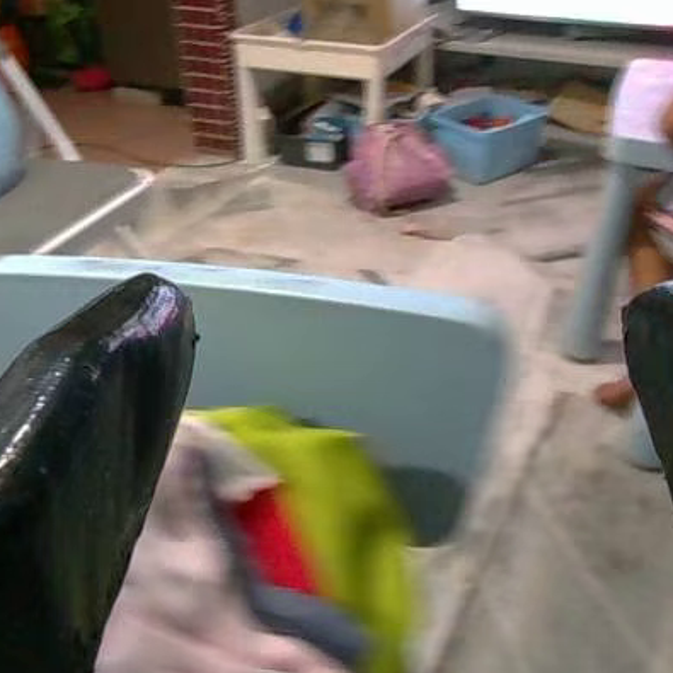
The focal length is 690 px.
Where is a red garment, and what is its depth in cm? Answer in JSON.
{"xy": [275, 546], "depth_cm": 32.8}
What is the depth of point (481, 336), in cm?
41.5
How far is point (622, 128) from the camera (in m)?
1.160
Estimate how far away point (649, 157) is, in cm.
112.7
